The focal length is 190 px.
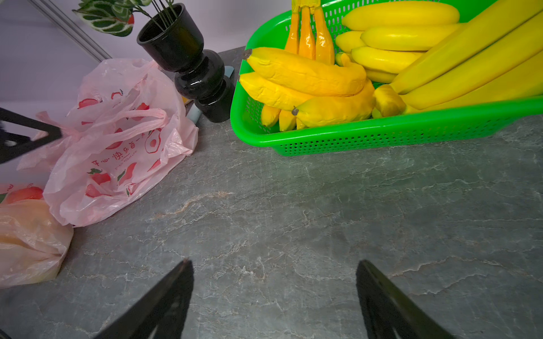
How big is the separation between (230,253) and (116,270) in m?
0.231

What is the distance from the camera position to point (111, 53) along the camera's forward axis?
67.9 cm

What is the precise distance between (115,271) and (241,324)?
26.5 centimetres

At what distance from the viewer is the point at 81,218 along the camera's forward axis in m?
0.375

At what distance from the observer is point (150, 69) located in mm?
480

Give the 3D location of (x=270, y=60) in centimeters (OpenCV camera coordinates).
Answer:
(-0.2, -10.5, 20.6)

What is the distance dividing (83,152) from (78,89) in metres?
0.409

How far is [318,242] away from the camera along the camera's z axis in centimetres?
25.2

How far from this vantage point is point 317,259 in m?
0.243

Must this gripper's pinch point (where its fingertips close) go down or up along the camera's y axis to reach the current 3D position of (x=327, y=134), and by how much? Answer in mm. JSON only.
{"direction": "up", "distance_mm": 82}

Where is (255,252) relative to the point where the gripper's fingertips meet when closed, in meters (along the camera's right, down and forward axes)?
(-0.025, 0.067, 0.179)

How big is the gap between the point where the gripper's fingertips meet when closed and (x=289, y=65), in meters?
0.192

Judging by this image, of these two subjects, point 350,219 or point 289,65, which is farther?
point 350,219

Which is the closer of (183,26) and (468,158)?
(468,158)

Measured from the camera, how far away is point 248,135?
0.245 meters

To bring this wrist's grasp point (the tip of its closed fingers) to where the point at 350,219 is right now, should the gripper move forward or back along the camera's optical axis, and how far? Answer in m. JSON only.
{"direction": "forward", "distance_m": 0.156}

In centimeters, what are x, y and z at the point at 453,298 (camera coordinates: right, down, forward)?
(18.0, 12.4, 18.9)

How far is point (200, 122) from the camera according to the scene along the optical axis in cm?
45.1

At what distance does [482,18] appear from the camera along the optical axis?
0.637ft

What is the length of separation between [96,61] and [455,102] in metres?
1.004

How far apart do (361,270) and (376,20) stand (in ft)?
1.091

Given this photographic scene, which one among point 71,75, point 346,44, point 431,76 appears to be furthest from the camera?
point 71,75

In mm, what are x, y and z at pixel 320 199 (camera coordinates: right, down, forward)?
(69, 47, 277)

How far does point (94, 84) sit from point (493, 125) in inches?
34.20

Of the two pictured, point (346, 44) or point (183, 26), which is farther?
point (346, 44)

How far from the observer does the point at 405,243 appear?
221mm

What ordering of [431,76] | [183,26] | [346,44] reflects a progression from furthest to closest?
1. [346,44]
2. [183,26]
3. [431,76]
